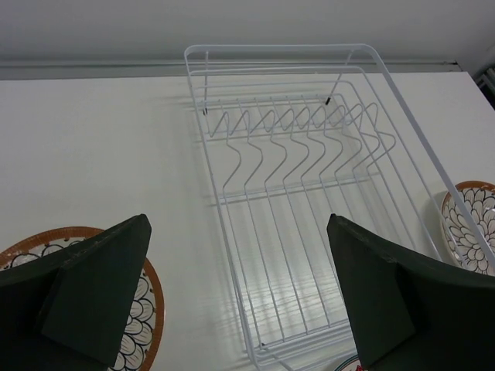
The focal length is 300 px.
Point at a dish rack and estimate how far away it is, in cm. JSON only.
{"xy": [306, 146], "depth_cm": 50.8}
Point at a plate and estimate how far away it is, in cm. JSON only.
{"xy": [141, 338], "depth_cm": 32.5}
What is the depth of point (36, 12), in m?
0.446
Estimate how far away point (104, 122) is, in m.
0.458
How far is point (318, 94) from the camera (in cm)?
57.3
